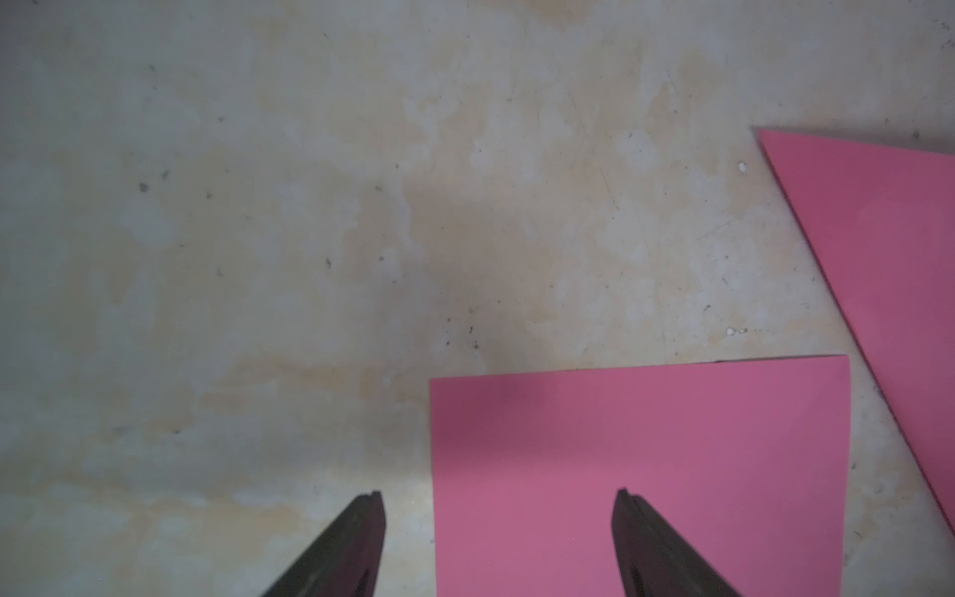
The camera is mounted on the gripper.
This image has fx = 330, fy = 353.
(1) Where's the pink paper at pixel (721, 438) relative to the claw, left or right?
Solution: The pink paper at pixel (721, 438) is positioned to the gripper's right.
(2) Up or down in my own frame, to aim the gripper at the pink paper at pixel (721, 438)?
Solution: In gripper coordinates, pointing straight at the pink paper at pixel (721, 438) requires the gripper to move down.
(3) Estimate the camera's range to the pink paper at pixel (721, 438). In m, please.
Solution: In camera coordinates, the pink paper at pixel (721, 438) has a depth of 0.142 m.
